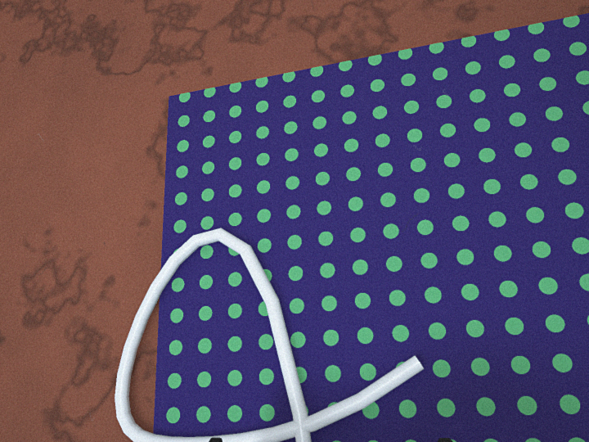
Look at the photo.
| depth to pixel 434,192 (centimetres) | 17.2 |
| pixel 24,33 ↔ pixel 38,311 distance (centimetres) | 13.4 |
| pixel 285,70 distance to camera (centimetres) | 20.3 |
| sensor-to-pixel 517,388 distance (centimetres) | 14.9 |
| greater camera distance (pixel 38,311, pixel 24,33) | pixel 24,33 |
